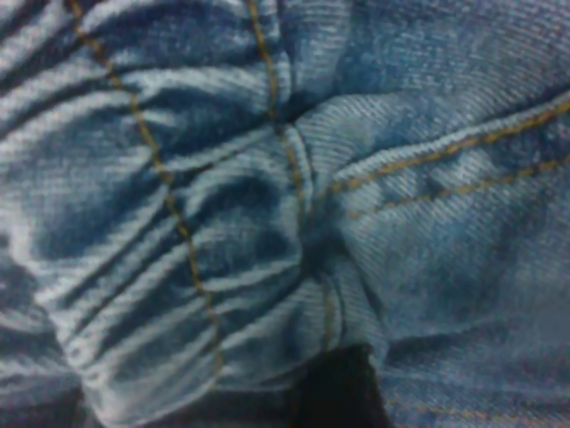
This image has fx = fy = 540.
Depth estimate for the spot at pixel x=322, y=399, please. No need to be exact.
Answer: 9 cm
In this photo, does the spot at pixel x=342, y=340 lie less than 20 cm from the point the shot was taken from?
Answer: Yes
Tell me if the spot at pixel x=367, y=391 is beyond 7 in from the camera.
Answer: No
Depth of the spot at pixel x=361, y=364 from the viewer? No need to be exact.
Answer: 10 cm
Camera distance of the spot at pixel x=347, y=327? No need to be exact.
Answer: 11 cm
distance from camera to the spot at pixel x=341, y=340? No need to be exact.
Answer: 11 cm
